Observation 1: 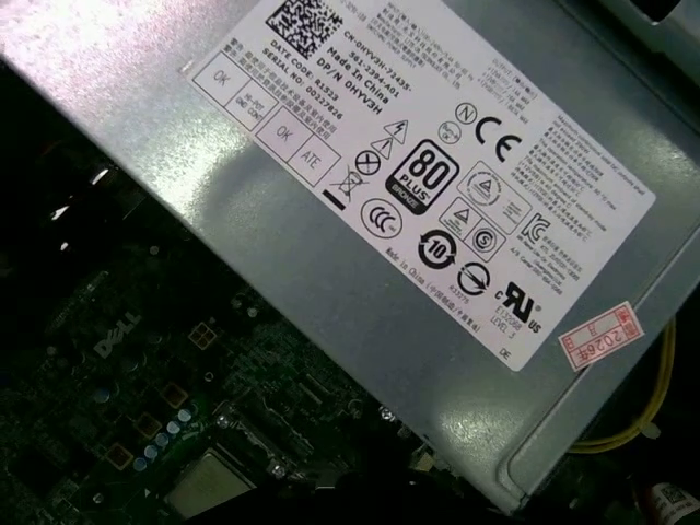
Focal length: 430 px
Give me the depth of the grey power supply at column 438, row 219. 7.7 cm
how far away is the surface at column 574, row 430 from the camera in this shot 7.6 cm
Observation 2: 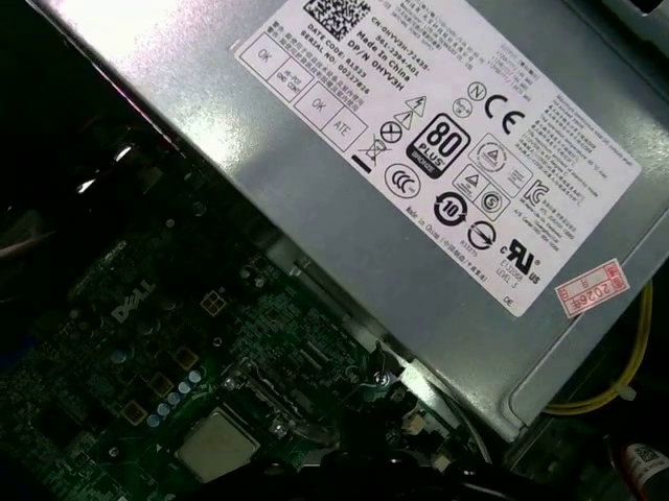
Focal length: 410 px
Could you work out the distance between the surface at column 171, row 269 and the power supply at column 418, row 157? 17.0 cm
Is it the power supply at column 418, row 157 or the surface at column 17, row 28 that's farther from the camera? The surface at column 17, row 28
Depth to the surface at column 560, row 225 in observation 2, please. 8.5 cm
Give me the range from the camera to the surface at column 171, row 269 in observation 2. 21.7 cm
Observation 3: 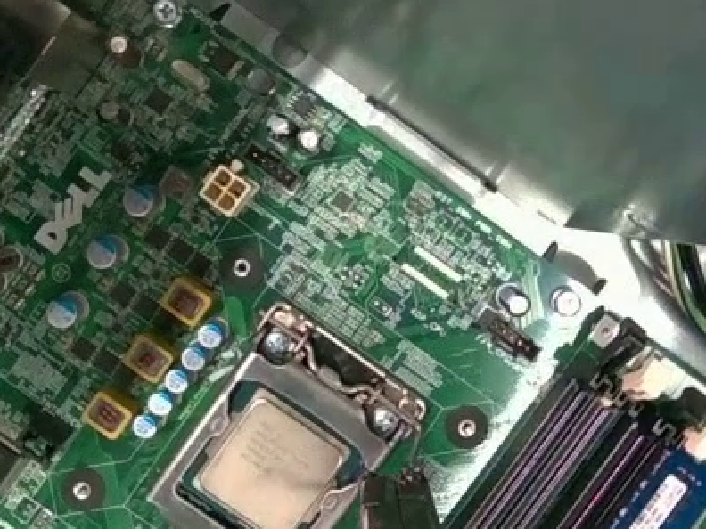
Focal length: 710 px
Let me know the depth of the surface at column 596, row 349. 19.4 cm
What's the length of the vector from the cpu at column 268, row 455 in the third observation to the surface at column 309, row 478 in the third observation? 1.3 cm
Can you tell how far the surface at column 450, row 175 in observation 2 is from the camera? 8.4 cm
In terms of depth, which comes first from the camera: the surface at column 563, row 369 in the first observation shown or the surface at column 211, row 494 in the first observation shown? The surface at column 563, row 369 in the first observation shown
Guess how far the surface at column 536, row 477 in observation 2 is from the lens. 23.0 cm
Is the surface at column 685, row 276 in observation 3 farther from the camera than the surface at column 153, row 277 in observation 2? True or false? False
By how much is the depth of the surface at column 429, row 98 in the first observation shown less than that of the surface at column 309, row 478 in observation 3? 11.3 cm
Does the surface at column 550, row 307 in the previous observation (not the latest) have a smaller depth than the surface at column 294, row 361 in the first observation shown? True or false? True
